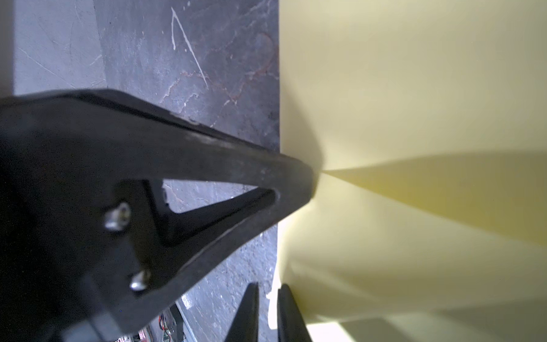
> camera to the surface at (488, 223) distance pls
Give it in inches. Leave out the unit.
2.0
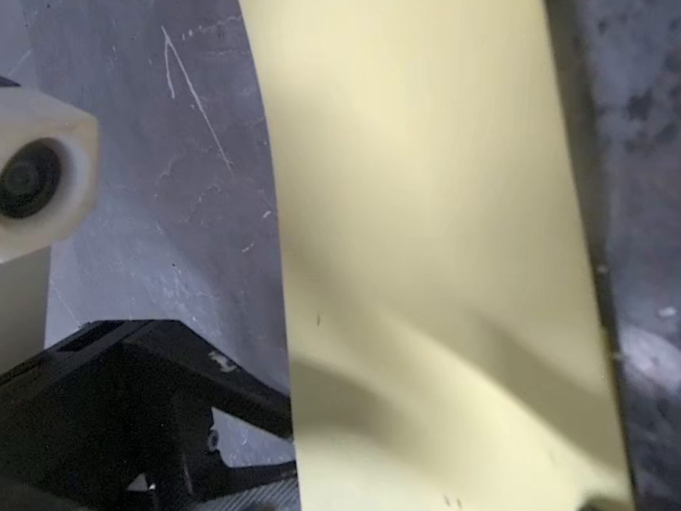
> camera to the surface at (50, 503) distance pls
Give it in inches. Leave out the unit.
4.8
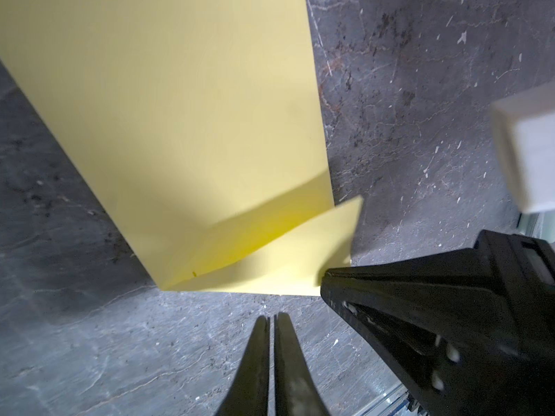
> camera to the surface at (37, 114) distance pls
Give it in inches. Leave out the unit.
2.6
